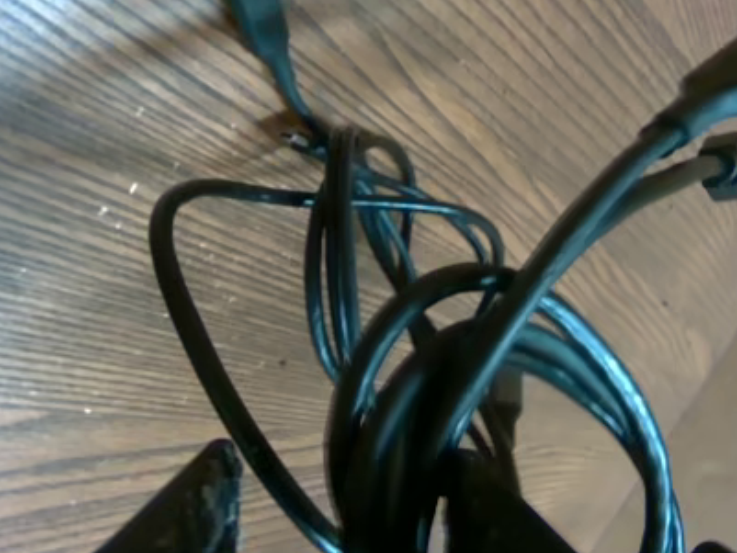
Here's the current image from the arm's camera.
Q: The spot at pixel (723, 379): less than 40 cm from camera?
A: no
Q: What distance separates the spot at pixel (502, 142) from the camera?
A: about 28.4 cm
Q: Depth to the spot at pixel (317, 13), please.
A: about 18.6 cm
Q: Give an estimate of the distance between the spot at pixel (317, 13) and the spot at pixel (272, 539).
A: about 25.7 cm
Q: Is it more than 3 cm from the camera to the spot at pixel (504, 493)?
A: yes
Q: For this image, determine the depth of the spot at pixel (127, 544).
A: about 6.1 cm
